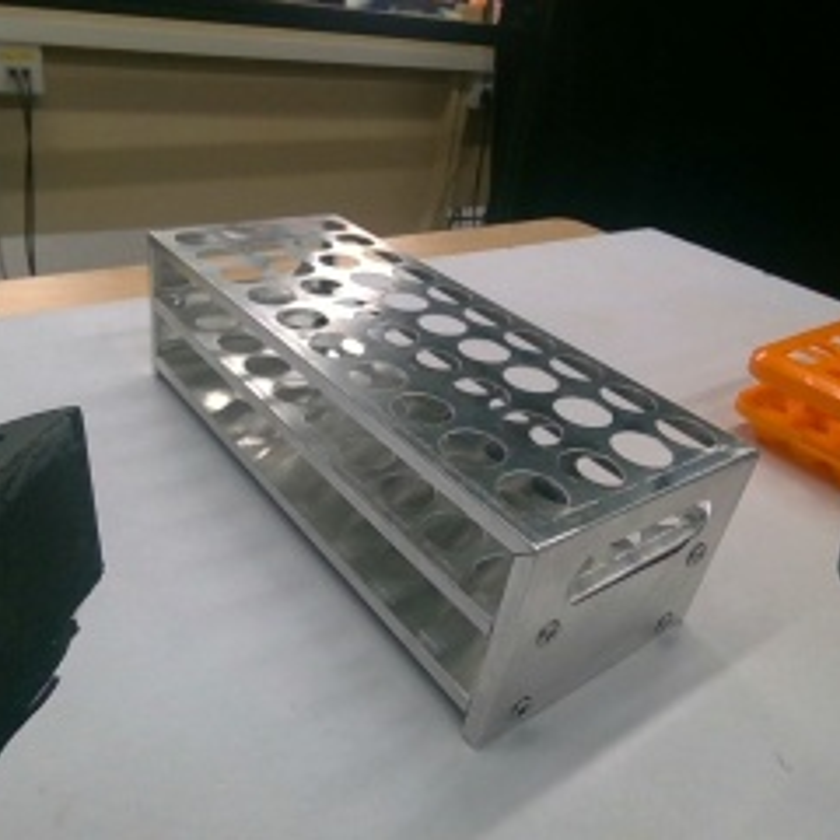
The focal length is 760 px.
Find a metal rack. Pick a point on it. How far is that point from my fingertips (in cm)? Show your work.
Where the fingertips would meet: pixel (454, 433), depth ≈ 11.2 cm
Metal rack: pixel (435, 474), depth ≈ 20.3 cm
Ahead = object depth - fingertip depth = 20.3 - 11.2 = 9.1 cm
Right of the fingertips ≈ 0.3 cm
Down from the fingertips ≈ 1.3 cm
Straight-line distance = sqrt(ahead^2 + right^2 + down^2) = sqrt(9.1^2 + 0.3^2 + 1.3^2) = 9.2 cm
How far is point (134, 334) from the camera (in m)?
0.414
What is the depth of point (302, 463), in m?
0.287
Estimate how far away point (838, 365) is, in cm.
37.0
